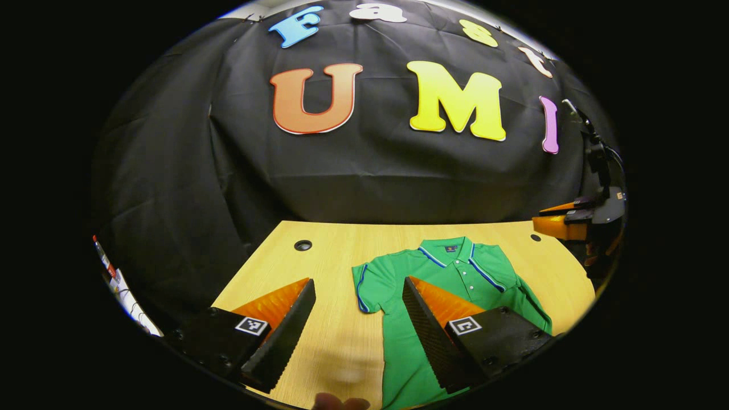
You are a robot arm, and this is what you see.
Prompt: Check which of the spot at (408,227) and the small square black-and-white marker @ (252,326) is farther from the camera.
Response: the spot at (408,227)

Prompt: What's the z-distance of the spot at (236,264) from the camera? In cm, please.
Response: ~54.3 cm

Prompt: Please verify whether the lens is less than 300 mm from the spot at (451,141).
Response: no

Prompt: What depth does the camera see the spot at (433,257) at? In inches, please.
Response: ~16.3 in

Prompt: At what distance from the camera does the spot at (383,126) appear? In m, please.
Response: ~0.467 m

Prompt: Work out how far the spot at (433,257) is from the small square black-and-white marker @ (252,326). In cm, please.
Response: ~42.8 cm

